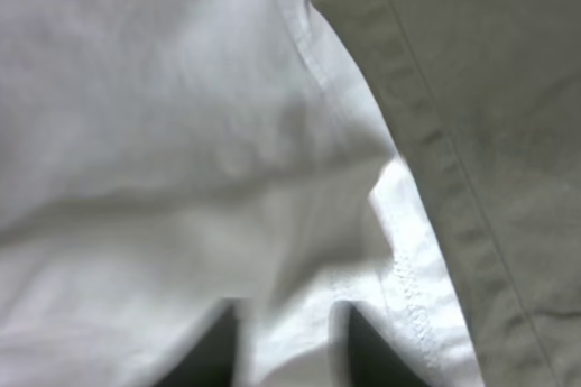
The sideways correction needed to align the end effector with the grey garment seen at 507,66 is 0.085 m right.
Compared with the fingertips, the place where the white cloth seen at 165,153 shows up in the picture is higher.
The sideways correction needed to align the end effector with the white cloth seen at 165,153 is 0.060 m left.
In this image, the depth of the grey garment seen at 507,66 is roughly 0.143 m.
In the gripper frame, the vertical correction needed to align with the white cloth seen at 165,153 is 0.012 m up.
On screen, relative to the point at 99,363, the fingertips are higher.
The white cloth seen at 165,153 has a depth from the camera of 0.174 m.
